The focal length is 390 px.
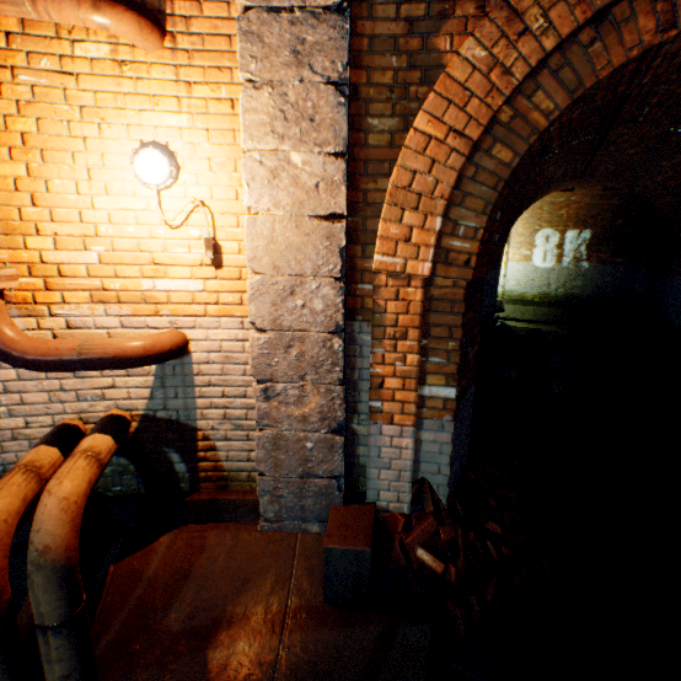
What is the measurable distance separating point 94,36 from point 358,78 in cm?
165

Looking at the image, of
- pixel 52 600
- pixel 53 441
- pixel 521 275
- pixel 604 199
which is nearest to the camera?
pixel 52 600

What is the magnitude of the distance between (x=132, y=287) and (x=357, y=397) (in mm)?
1819

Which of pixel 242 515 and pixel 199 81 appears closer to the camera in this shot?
pixel 199 81

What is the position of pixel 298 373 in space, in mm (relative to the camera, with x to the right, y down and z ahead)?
(-296, 231, 2843)

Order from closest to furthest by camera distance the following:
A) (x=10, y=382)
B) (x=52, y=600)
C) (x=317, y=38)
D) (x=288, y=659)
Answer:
(x=52, y=600), (x=317, y=38), (x=288, y=659), (x=10, y=382)

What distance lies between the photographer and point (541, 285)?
16.0 meters

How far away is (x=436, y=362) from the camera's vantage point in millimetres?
2919

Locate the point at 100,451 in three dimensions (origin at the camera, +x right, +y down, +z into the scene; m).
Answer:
(-1.48, 0.69, 2.54)

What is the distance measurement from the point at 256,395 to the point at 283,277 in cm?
89

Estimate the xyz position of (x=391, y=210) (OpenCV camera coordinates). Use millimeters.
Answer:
(338, -848, 2540)

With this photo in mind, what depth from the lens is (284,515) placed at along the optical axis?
3.14 metres

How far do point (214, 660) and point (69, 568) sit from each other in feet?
3.70

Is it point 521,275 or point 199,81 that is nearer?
point 199,81

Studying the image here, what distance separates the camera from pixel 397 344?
2.78m

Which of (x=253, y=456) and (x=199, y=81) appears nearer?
(x=199, y=81)

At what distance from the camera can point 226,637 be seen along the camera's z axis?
2647mm

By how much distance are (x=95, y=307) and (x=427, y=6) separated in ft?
9.71

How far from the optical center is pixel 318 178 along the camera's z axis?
2.51 meters

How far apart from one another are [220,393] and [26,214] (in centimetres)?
174

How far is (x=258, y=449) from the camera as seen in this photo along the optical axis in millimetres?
3014

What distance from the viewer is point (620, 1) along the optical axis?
209 cm

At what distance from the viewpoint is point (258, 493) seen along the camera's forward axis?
3.11 m
